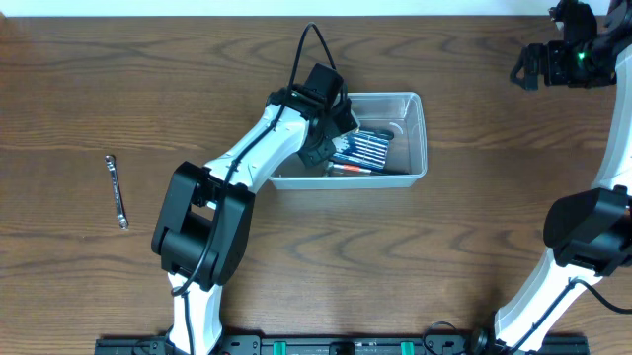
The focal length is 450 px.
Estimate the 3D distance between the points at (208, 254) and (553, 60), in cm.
55.9
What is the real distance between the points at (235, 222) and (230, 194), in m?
0.030
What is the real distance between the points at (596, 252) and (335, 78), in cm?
43.8
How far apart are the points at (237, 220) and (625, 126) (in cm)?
43.0
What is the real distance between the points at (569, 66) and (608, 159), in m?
0.212
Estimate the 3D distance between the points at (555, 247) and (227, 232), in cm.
38.0
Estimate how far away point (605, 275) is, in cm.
53.4
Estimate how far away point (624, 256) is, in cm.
51.1
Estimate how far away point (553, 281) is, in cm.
56.9
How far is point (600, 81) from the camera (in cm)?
67.4
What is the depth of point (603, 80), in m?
0.675
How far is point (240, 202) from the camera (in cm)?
48.0
